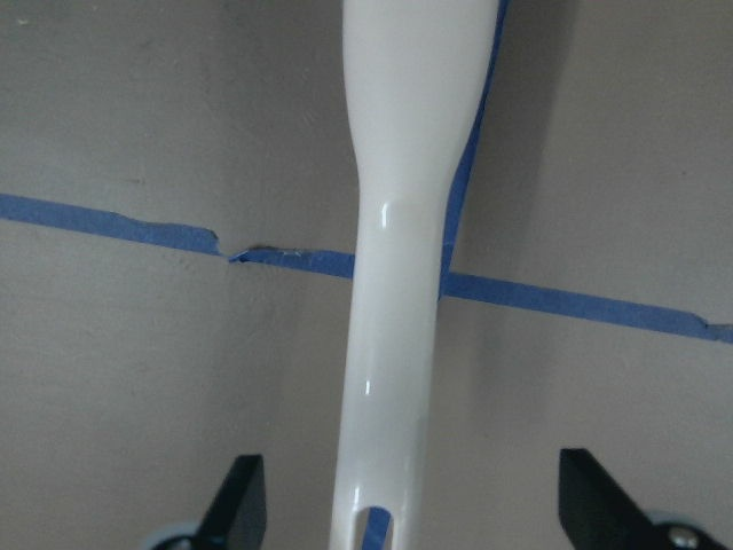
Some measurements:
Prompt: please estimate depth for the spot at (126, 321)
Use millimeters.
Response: Close to 214 mm.

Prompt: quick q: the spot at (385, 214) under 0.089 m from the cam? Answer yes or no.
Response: No

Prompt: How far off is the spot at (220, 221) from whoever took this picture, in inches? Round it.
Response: 8 in.

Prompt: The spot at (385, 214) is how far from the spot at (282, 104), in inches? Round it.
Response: Straight line: 3 in.

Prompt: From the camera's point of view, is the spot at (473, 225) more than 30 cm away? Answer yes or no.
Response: No

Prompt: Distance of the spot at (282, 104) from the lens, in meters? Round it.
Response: It's about 0.18 m away.

